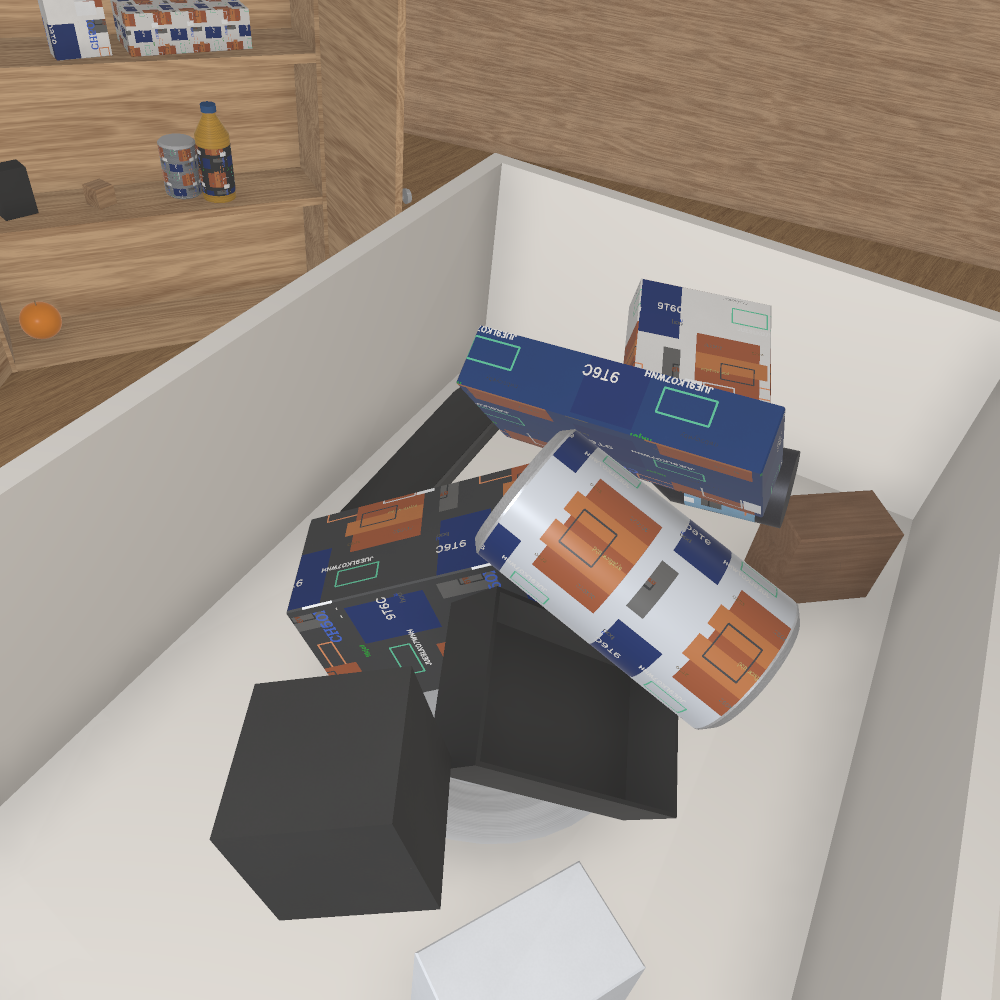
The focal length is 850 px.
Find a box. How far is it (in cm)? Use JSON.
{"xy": [701, 338], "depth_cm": 51.0}
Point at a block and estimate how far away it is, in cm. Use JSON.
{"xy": [826, 546], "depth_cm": 53.0}
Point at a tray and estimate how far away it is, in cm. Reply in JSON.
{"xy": [551, 714], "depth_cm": 40.2}
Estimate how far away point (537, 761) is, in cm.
38.8
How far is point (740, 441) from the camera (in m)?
0.415
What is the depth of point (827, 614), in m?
0.567
